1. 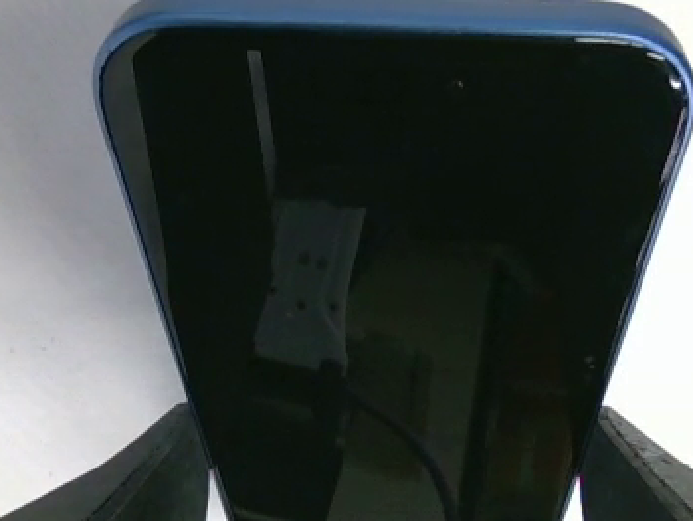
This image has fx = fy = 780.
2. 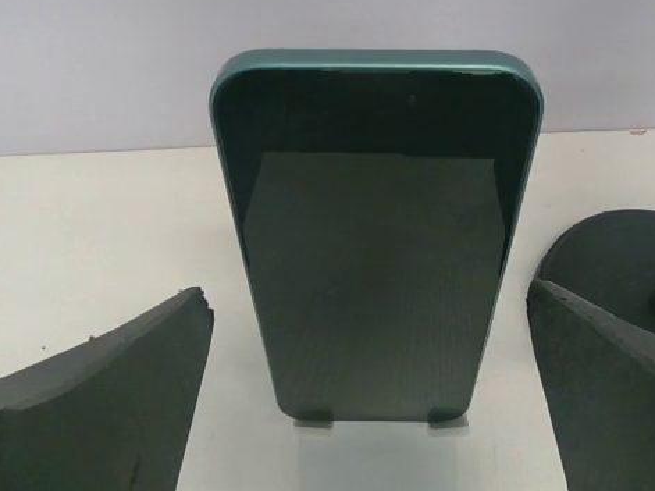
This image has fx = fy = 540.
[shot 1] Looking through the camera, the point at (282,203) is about 4.0 inches away.
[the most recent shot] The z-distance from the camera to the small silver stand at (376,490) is 9.0 inches.
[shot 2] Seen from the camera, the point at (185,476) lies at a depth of 9.5 inches.
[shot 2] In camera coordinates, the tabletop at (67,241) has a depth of 11.6 inches.
